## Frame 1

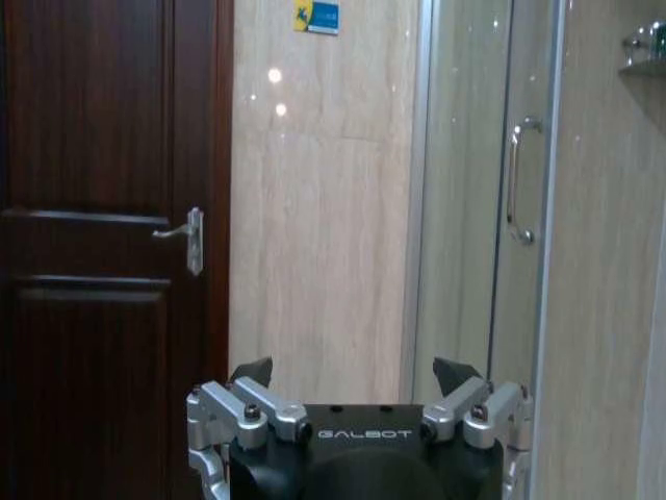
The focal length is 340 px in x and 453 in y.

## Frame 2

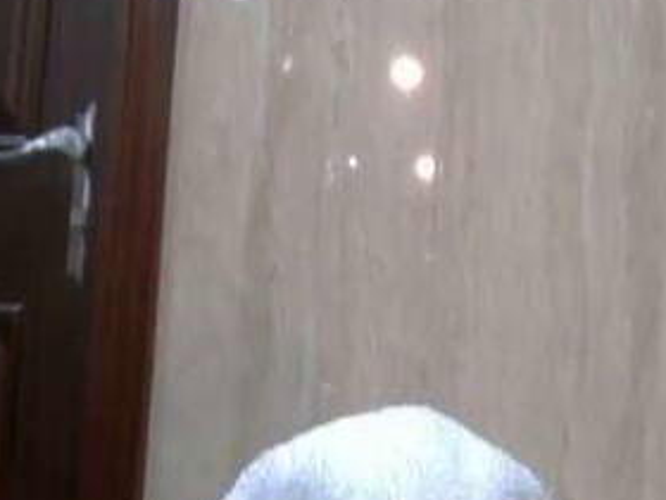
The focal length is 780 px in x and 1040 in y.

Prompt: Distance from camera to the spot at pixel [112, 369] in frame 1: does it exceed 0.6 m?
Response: yes

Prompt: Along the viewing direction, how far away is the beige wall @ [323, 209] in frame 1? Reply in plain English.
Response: The estimated depth of the beige wall @ [323, 209] in frame 1 from the camera is 0.958 m.

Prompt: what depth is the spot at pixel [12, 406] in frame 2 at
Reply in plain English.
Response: The picture puts the spot at pixel [12, 406] in frame 2 at a depth of 0.801 m.

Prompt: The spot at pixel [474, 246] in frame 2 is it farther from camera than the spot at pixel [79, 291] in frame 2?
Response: no

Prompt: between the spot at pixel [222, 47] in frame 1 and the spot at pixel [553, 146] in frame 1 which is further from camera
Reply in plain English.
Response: Out of the spot at pixel [222, 47] in frame 1 and the spot at pixel [553, 146] in frame 1, the one further from the camera is the spot at pixel [222, 47] in frame 1.

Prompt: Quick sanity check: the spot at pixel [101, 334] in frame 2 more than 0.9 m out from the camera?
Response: no

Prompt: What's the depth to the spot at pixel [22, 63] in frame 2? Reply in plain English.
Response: The distance between the camera and the spot at pixel [22, 63] in frame 2 comes out to 0.862 m.

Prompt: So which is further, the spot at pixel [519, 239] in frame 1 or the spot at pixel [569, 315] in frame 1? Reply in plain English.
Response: Ranking the spot at pixel [519, 239] in frame 1 and the spot at pixel [569, 315] in frame 1 by depth, the farther comes out as the spot at pixel [569, 315] in frame 1.

